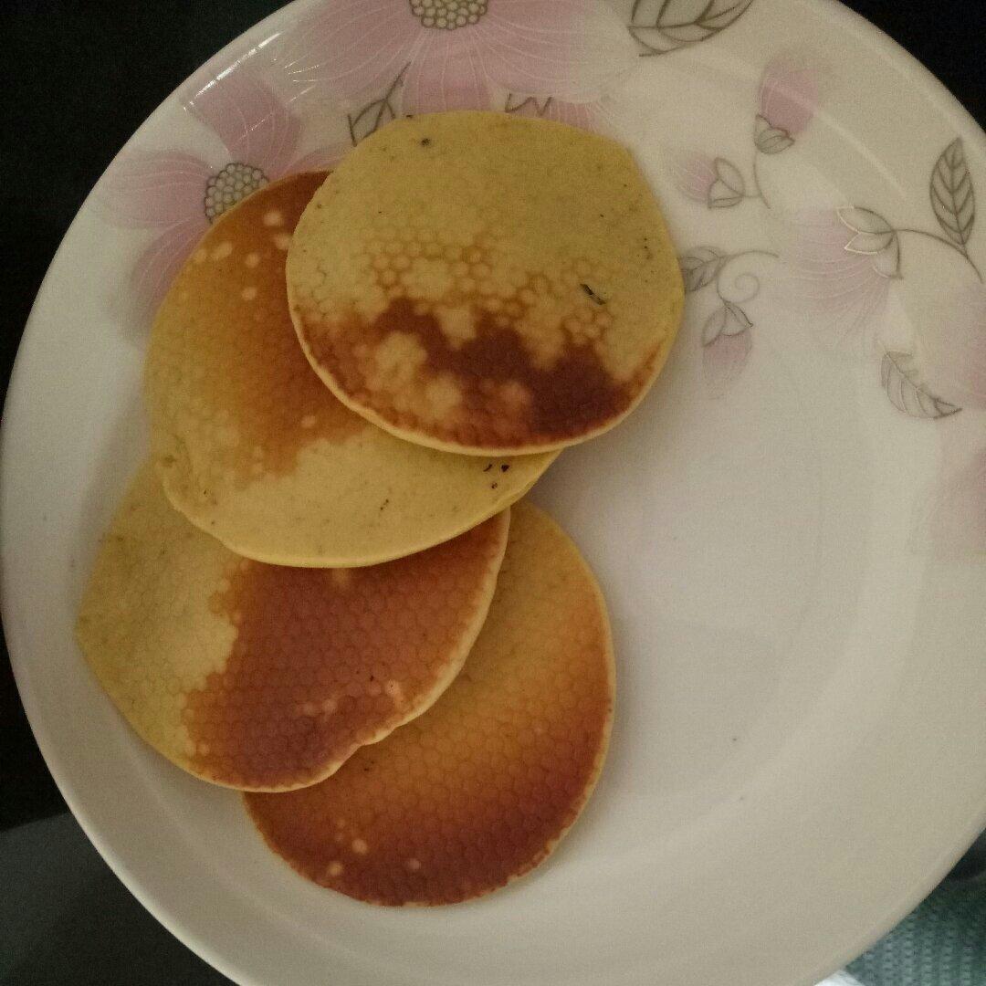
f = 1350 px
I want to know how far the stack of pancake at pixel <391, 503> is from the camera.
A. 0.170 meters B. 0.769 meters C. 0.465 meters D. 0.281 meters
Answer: D
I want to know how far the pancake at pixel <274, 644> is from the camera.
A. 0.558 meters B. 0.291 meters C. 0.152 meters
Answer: B
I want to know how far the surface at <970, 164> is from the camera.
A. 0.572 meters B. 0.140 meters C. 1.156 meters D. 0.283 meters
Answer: D
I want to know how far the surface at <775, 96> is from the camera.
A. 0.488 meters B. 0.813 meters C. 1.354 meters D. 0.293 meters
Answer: D
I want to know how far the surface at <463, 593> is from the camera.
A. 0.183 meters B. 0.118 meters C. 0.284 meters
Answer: C
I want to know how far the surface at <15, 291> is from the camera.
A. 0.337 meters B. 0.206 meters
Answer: A
